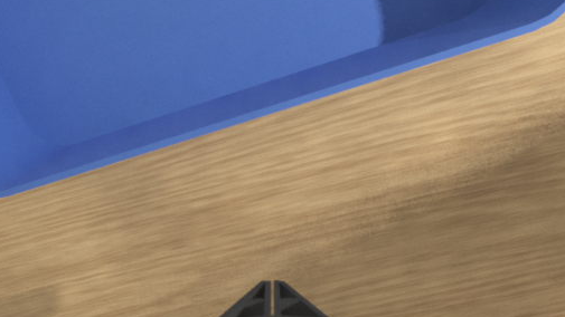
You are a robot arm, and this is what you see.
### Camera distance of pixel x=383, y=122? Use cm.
About 24.1 cm

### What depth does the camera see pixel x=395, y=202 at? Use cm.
About 26.0 cm

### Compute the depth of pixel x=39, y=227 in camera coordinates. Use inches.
About 10.4 in

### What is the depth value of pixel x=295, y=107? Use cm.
About 23.8 cm

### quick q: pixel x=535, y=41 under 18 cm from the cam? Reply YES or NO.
NO

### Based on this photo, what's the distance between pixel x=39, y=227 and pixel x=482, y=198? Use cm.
About 28.5 cm

